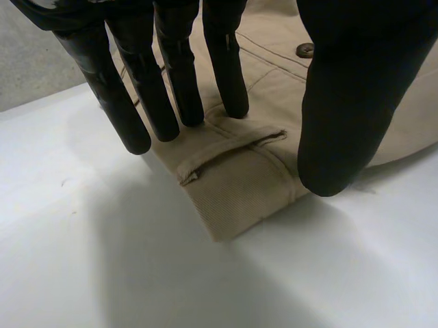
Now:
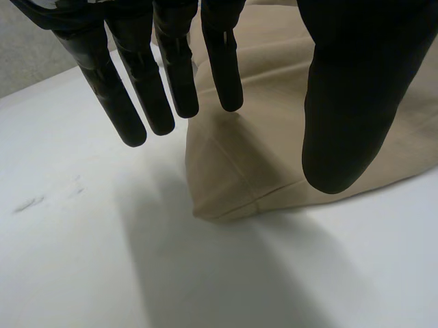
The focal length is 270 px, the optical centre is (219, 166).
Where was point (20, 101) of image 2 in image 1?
out of view
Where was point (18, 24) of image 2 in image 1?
out of view
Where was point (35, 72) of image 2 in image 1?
out of view
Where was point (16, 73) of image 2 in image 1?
out of view
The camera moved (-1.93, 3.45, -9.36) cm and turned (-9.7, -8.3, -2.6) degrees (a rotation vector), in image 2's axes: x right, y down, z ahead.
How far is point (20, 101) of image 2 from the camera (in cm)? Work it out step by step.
In image 1: out of view, so can't triangulate
Depth ≈ 60.9 cm
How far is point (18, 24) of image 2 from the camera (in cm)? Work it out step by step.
In image 1: out of view, so can't triangulate
Depth ≈ 60.4 cm
